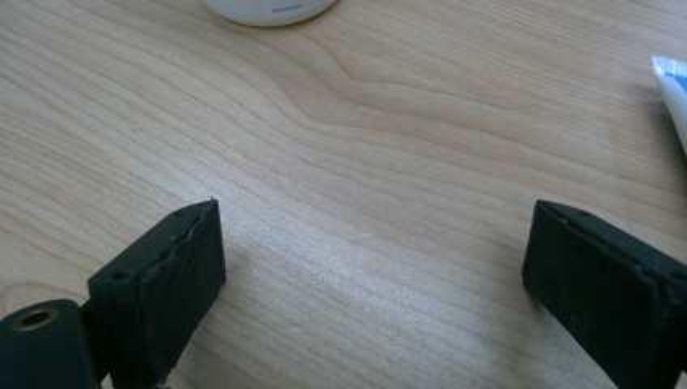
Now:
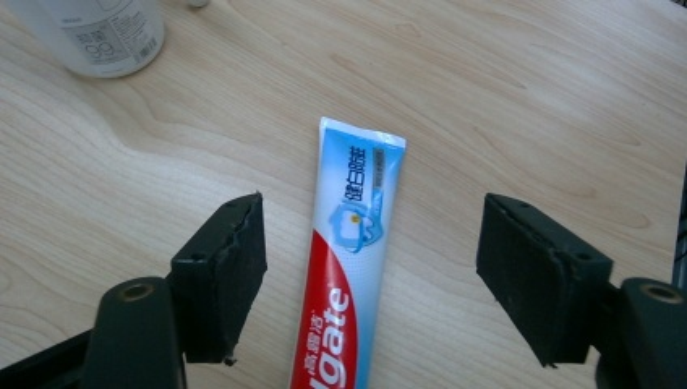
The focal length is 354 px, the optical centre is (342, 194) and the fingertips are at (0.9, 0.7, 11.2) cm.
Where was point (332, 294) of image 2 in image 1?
out of view
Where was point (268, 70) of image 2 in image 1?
[508, 10]
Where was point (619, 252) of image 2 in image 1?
out of view
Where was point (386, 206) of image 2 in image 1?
out of view
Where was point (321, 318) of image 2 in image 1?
out of view
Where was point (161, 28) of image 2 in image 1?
out of view
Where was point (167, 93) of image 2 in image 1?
[363, 43]
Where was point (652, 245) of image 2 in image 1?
out of view
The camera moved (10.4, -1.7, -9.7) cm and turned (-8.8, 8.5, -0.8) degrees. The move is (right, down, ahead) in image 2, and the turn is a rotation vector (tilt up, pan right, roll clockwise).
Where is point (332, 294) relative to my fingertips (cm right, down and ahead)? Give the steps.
Same point in image 1: out of view, so can't triangulate
Estimated depth ~ 17.2 cm
Right of the camera = (x - centre x) * depth / focal length = (332 - 342) * 17.2 / 354 = -0.5 cm
Down from the camera = (y - centre y) * depth / focal length = (294 - 194) * 17.2 / 354 = 4.9 cm
From the fingertips = (right, down, depth) - fingertips = (-0.5, 4.9, 17.2) - (0.9, 0.7, 11.2) = (-1.4, 4.2, 6.0) cm
Between the fingers? no
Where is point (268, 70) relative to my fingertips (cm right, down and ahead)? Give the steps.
Same point in image 1: (508, 10)
Lens distortion: small
Without the rotation = (508, 10) rotated by (8.8, -8.5, 0.8) degrees = (463, -49)
Parallax in x = 463 - 268 = 195 px
Pixels from centre = 463 - 342 = 121 px
Depth = (focal length * move right - pixels from centre * move ahead) / parallax = (354 * 10.4 - 121 * (-9.7)) / 195 = (3681.6 - (-1173.7)) / 195 = 4855.3 / 195 = 24.9 cm
Right of the camera = (x - centre x) * depth / focal length = (268 - 342) * 24.9 / 354 = -5.2 cm
Down from the camera = (y - centre y) * depth / focal length = (70 - 194) * 24.9 / 354 = -8.7 cm
From the fingertips = (right, down, depth) - fingertips = (-5.2, -8.7, 24.9) - (0.9, 0.7, 11.2) = (-6.1, -9.4, 13.7) cm
Between the fingers? no
